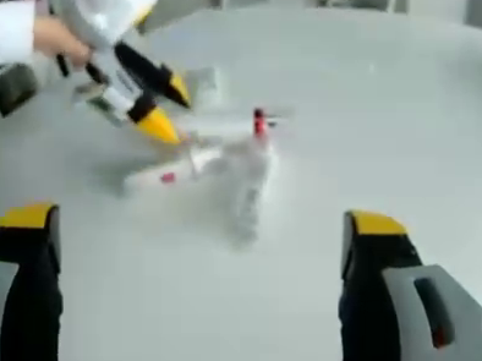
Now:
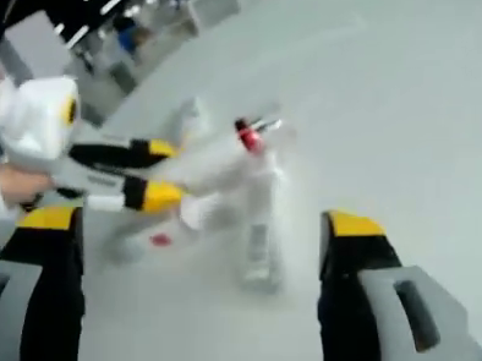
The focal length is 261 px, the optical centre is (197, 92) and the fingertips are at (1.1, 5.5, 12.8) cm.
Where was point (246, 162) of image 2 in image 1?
[252, 141]
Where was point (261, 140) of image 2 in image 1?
[267, 131]
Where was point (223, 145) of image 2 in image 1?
[237, 122]
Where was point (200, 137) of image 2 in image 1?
[216, 107]
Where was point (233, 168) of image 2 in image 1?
[239, 141]
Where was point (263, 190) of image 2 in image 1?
[261, 166]
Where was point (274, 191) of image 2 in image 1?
[269, 169]
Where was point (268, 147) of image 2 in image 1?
[269, 137]
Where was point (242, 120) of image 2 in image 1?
[260, 110]
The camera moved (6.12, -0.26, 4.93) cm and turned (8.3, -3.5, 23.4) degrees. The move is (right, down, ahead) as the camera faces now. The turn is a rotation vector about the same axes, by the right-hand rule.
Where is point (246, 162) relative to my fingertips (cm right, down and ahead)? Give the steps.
Same point in image 1: (252, 141)
Lens distortion: small
Corrected for the turn = (252, 141) rotated by (-8.3, 3.5, -23.4) degrees = (294, 151)
Disparity in x = 294 - 246 = 48 px
Pixels from centre = 294 - 197 = 97 px
Depth = (focal length * move right - pixels from centre * move ahead) / disparity = (261 * 6.12 - 97 * 4.93) / 48 = (1597.32 - 478.21) / 48 = 1119.11 / 48 = 23.3 cm
Right of the camera ≈ 4.6 cm
Down from the camera ≈ 6.5 cm
Offset = (right, down, depth) - fingertips = (4.6, 6.5, 23.3) - (1.1, 5.5, 12.8) = (3.5, 1.0, 10.5) cm
Between the fingers? no
